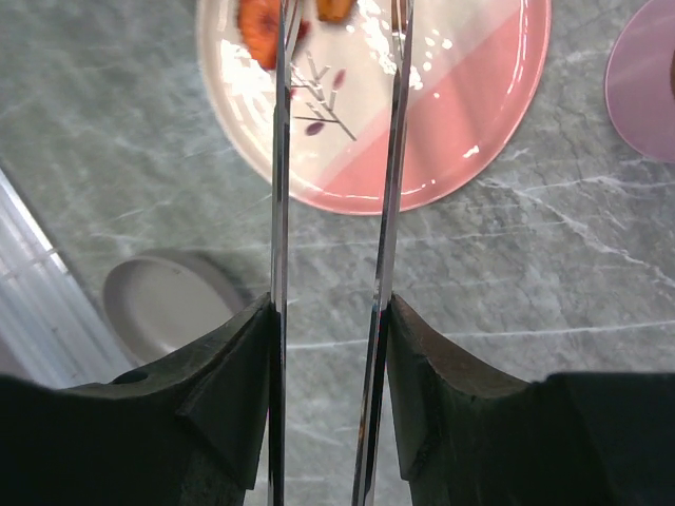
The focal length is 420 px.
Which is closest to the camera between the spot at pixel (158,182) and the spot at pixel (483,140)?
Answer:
Going with the spot at pixel (483,140).
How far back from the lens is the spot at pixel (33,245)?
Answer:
Depth: 12.7 inches.
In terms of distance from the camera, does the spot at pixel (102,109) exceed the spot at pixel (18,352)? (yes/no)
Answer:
No
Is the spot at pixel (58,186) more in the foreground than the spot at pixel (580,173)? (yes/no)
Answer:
No
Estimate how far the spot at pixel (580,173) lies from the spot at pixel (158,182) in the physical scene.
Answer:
I'd say 11.4 inches.
